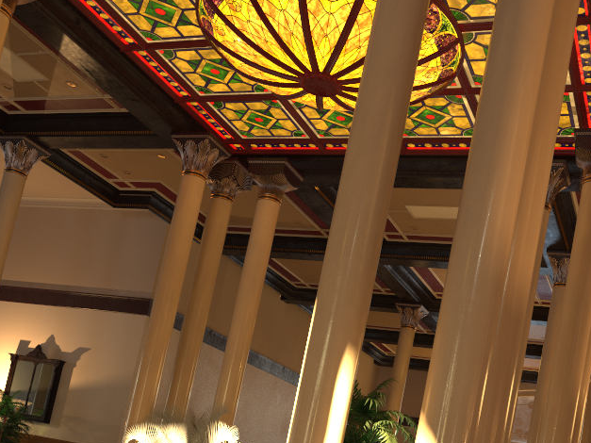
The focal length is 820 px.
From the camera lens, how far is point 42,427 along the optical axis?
16.1 metres

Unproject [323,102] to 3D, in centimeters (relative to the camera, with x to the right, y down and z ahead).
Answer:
(31, -134, 1002)

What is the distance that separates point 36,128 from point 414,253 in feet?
22.9

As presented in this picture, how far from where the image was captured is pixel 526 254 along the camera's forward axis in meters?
5.63

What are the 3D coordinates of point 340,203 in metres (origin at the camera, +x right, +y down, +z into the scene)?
(0.29, -0.11, 5.37)

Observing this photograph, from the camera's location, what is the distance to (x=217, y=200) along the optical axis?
12839mm

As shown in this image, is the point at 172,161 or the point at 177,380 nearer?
the point at 177,380

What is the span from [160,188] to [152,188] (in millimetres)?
174

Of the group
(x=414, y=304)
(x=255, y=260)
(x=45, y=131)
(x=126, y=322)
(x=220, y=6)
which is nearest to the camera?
(x=220, y=6)

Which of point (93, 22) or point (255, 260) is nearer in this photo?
point (93, 22)

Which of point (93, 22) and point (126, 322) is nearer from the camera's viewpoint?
point (93, 22)

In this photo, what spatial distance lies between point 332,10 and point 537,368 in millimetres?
18576

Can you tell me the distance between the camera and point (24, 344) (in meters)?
17.1

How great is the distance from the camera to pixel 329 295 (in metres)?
5.13

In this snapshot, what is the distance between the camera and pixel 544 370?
43.3ft

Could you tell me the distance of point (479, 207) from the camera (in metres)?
4.94

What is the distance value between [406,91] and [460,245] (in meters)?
1.21

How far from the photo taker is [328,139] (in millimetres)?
12182

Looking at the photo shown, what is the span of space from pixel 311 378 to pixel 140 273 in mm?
11940

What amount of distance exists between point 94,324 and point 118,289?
0.84 m

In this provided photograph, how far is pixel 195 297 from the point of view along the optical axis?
40.5ft

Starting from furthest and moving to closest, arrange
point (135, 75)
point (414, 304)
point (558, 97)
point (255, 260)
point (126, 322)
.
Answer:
point (414, 304), point (126, 322), point (255, 260), point (135, 75), point (558, 97)

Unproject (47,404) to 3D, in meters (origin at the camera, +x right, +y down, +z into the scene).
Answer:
(-4.91, 3.61, 16.10)
